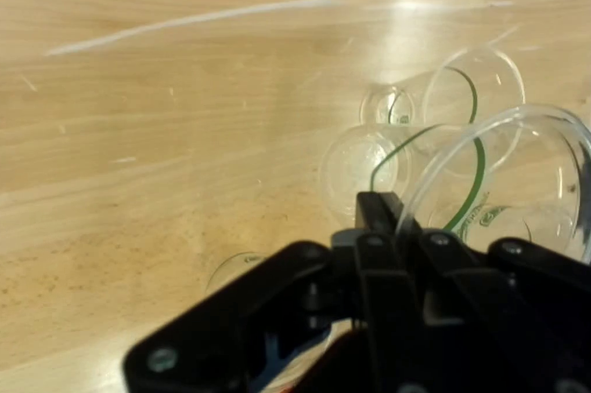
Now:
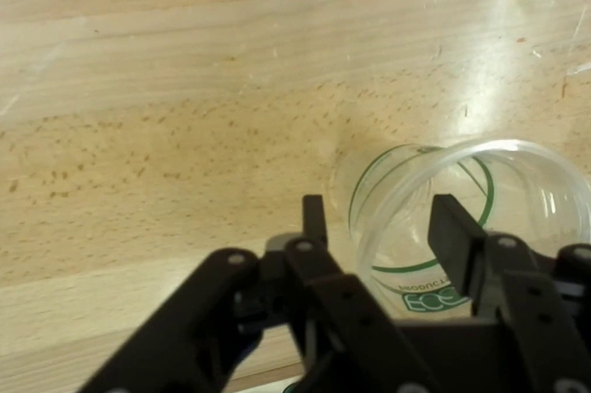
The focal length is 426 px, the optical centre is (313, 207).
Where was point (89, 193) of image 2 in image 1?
[11, 309]
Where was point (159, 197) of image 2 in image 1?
[67, 304]
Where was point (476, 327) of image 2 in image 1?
on the gripper
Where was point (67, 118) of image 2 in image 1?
out of view
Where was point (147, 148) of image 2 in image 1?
[55, 271]
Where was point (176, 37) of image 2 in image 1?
[72, 197]
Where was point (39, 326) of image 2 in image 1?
out of view
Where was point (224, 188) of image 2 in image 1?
[117, 290]
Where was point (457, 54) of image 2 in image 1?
[273, 183]
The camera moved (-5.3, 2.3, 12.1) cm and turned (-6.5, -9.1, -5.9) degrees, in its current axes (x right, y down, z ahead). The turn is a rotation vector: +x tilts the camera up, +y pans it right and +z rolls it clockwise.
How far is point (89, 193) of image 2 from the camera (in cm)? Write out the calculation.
Same point in image 1: (11, 309)
Lens distortion: small
Corrected for the turn = (11, 309) rotated by (6.5, 9.1, 5.9) degrees = (101, 227)
Shift in y = 227 - 193 = 34 px
Pixels from centre = 227 - 207 = 20 px
Depth = (focal length * move down - pixels from centre * move ahead) / shift = (426 * 2.3 - 20 * 12.1) / 34 = (979.8 - 242) / 34 = 737.8 / 34 = 21.7 cm
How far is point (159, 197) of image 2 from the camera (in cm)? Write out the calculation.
Same point in image 1: (67, 304)
Lens distortion: small
Corrected for the turn = (67, 304) rotated by (6.5, 9.1, 5.9) degrees = (148, 229)
Shift in y = 229 - 197 = 32 px
Pixels from centre = 229 - 207 = 22 px
Depth = (focal length * move down - pixels from centre * move ahead) / shift = (426 * 2.3 - 22 * 12.1) / 32 = (979.8 - 266.2) / 32 = 713.6 / 32 = 22.3 cm
